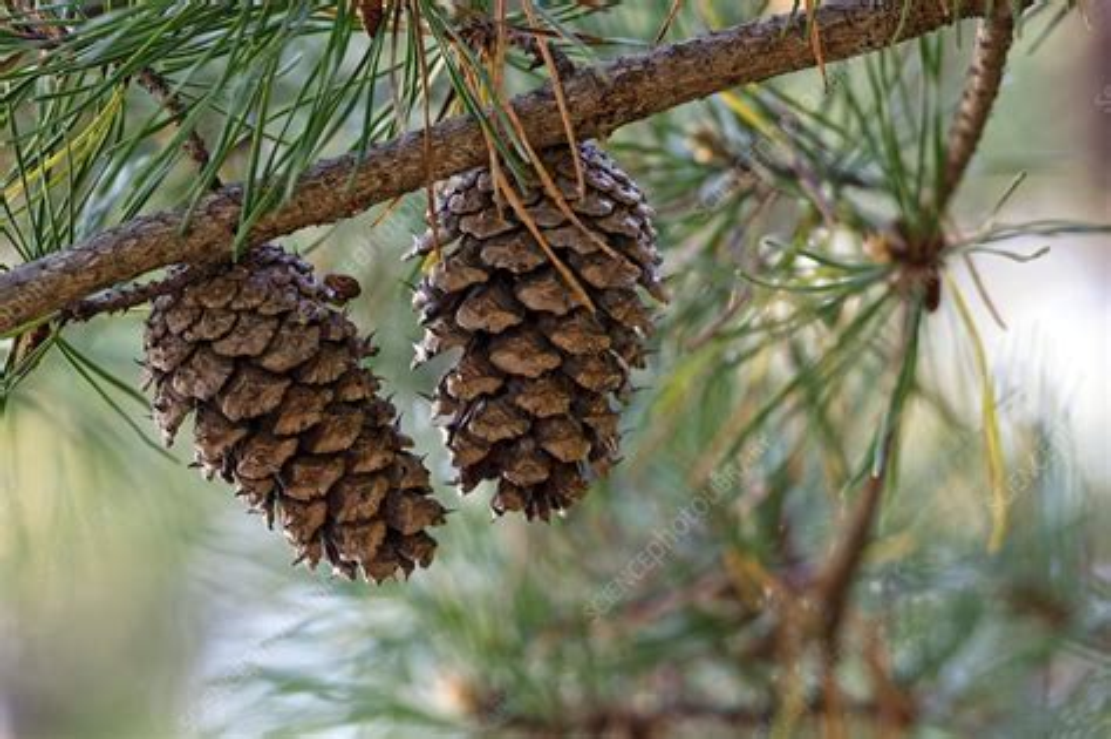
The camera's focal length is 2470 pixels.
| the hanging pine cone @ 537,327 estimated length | 67 mm |
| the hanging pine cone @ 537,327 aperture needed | 40 mm |
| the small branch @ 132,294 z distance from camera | 442 mm |
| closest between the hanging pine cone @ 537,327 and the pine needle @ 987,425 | The hanging pine cone |
